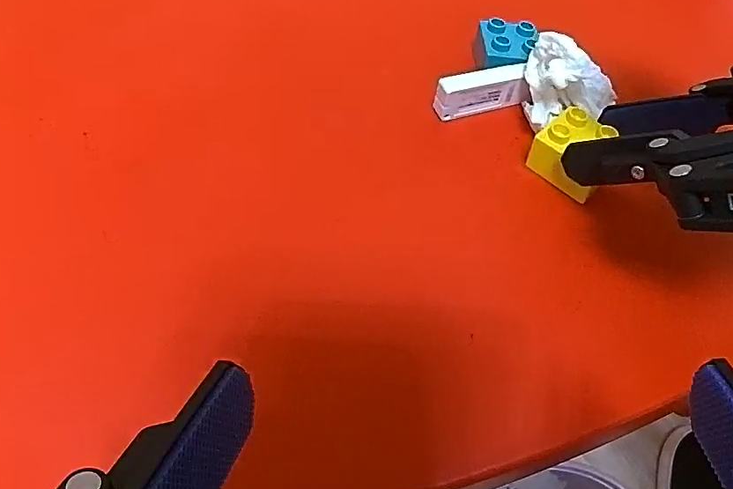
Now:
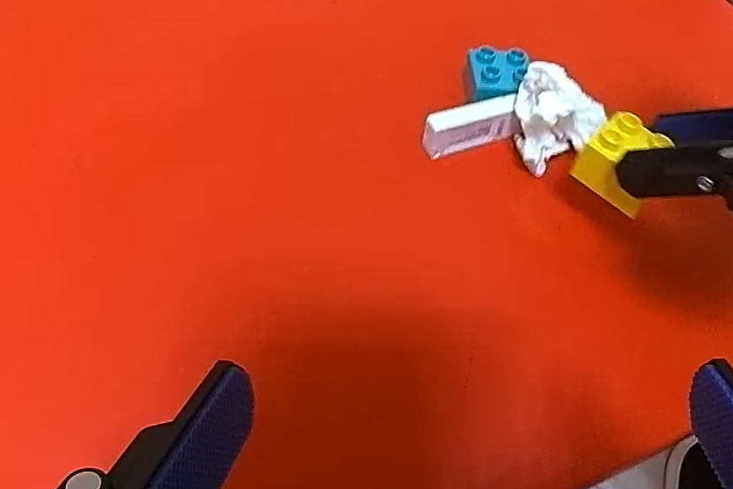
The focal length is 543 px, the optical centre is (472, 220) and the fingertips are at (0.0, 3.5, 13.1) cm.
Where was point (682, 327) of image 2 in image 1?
[668, 306]
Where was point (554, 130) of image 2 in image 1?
[561, 96]
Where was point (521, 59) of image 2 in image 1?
[530, 31]
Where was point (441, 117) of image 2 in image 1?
[453, 80]
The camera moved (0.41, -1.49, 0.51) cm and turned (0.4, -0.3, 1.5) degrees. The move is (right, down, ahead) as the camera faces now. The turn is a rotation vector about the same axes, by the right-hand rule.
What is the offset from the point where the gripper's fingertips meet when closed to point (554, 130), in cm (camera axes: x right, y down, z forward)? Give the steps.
Match in image 1: (561, 96)
Lens distortion: small
With the camera's turn undone = (561, 96) rotated by (-0.4, 0.3, -1.5) degrees = (561, 98)
Shift in y = 98 - 130 = -32 px
Pixels from centre = 98 - 220 = -122 px
Depth = (focal length * move down - pixels from centre * move ahead) / shift = (543 * (-1.49) - (-122) * 0.51) / (-32) = (-809.07 - (-62.22)) / (-32) = -746.85 / (-32) = 23.3 cm
Right of the camera: about 3.6 cm
Down from the camera: about -4.0 cm
Offset = (right, down, depth) - fingertips = (3.6, -4.0, 23.3) - (0.0, 3.5, 13.1) = (3.6, -7.5, 10.2) cm
Between the fingers? no
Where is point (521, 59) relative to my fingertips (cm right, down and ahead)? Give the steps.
Match in image 1: (530, 31)
Lens distortion: too large to triangulate
Depth: about 26.4 cm
Right of the camera: about 2.5 cm
Down from the camera: about -8.1 cm
Offset = (right, down, depth) - fingertips = (2.5, -8.1, 26.4) - (0.0, 3.5, 13.1) = (2.5, -11.6, 13.3) cm
Between the fingers? no
